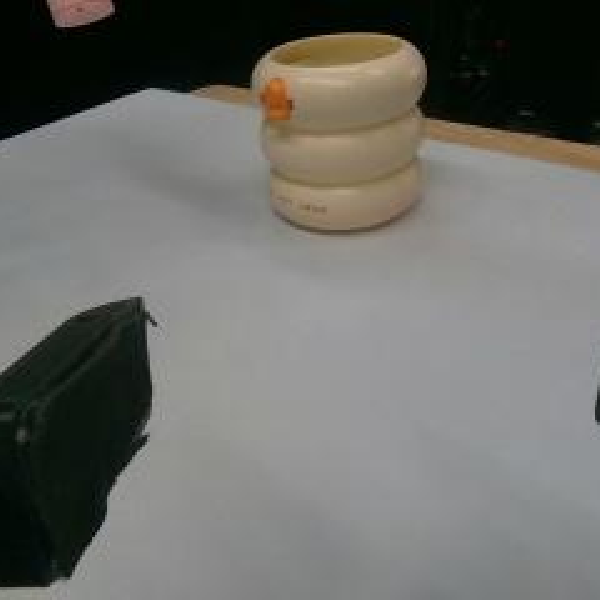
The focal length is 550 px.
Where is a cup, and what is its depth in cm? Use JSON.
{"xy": [336, 83], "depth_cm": 28.5}
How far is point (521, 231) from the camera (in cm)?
32.5
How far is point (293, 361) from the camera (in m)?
0.252
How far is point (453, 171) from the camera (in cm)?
40.1
